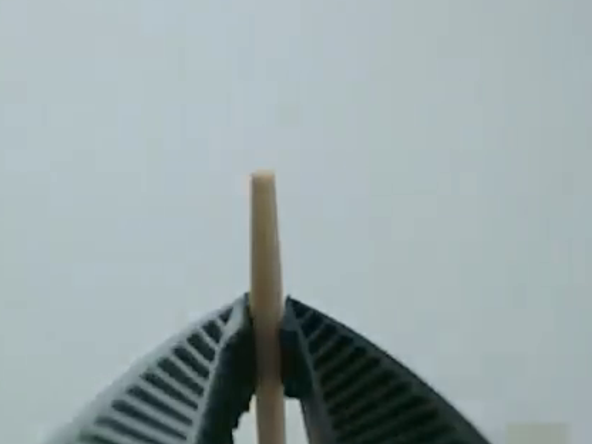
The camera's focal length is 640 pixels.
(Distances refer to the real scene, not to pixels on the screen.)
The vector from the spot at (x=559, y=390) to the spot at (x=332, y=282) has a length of 20.3 centimeters.
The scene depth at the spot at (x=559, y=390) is 52.0 centimeters.
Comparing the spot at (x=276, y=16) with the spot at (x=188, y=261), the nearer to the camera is the spot at (x=188, y=261).
